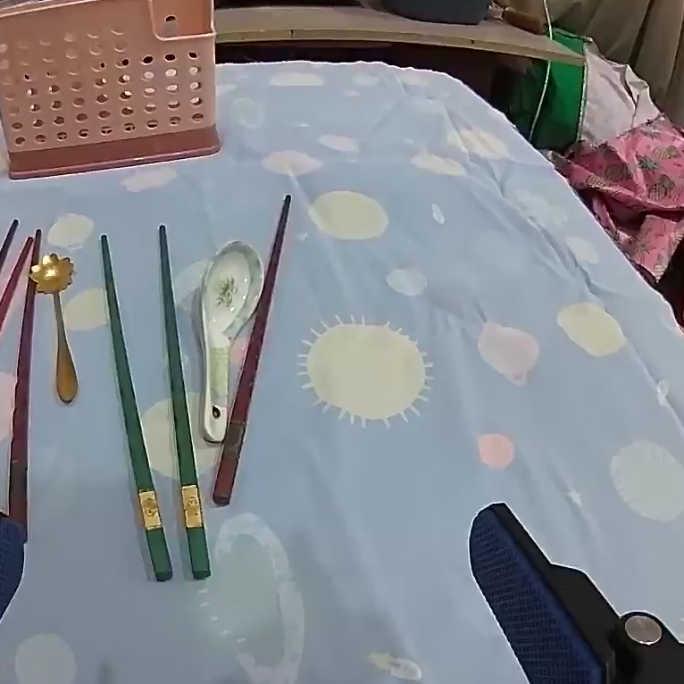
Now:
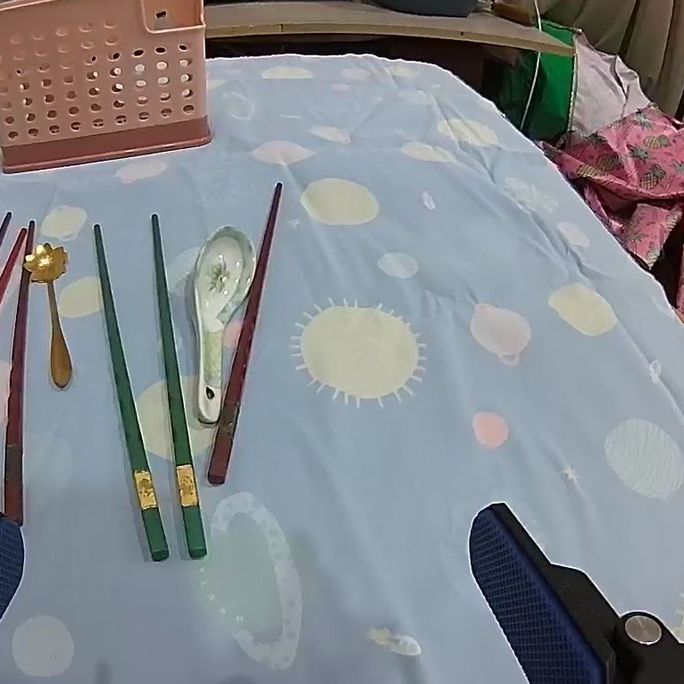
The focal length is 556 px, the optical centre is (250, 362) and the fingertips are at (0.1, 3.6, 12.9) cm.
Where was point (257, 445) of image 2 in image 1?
[262, 466]
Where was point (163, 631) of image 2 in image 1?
[165, 651]
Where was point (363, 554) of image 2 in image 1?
[367, 577]
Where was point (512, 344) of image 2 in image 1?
[519, 363]
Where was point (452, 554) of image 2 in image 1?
[455, 575]
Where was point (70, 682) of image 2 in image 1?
out of view
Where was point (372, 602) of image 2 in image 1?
[375, 625]
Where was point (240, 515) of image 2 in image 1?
[244, 536]
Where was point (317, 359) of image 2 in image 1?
[323, 378]
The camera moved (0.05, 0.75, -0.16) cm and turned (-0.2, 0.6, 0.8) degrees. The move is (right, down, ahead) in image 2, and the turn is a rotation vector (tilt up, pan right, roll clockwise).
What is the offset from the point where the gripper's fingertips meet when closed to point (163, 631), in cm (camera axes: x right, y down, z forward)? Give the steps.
In image 1: (165, 651)
Lens distortion: too large to triangulate
Depth ≈ 18.4 cm
Right of the camera ≈ -3.2 cm
Down from the camera ≈ 9.8 cm
From the fingertips = (right, down, depth) - fingertips = (-3.2, 9.8, 18.4) - (0.1, 3.6, 12.9) = (-3.3, 6.2, 5.5) cm
Between the fingers? no
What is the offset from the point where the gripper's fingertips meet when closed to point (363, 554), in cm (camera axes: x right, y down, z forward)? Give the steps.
In image 1: (367, 577)
Lens distortion: too large to triangulate
Depth ≈ 20.2 cm
Right of the camera ≈ 4.4 cm
Down from the camera ≈ 7.4 cm
From the fingertips = (right, down, depth) - fingertips = (4.4, 7.4, 20.2) - (0.1, 3.6, 12.9) = (4.3, 3.8, 7.3) cm
Between the fingers? no
